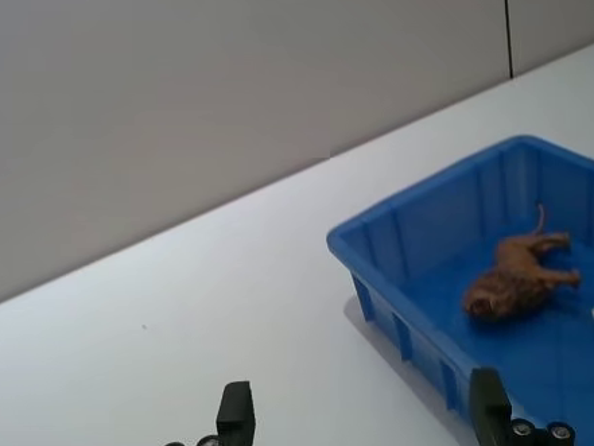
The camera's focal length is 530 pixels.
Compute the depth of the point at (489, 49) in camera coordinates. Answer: It's about 62.3 cm away.
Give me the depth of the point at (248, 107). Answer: The depth is 54.9 cm.
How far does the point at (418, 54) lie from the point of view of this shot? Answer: Close to 59.3 cm.
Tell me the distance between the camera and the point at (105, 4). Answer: Its depth is about 46.4 cm.
